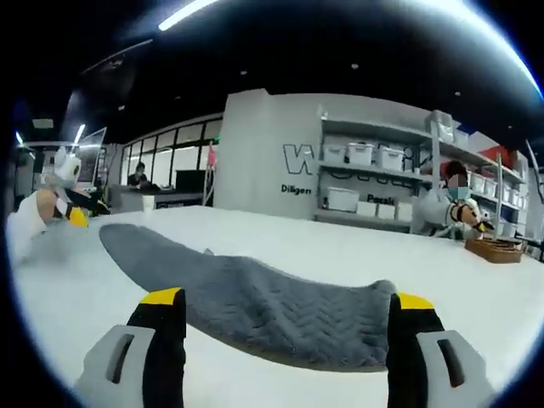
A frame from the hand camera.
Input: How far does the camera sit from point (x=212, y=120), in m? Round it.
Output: The depth is 3.50 meters.
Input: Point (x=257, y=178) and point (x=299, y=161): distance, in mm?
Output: Looks like 719 millimeters.
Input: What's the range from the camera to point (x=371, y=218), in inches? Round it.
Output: Estimated at 75 inches.
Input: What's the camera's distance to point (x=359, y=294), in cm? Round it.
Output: Roughly 23 centimeters.
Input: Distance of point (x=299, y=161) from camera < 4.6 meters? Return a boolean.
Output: True
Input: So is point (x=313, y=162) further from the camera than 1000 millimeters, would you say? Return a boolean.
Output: True
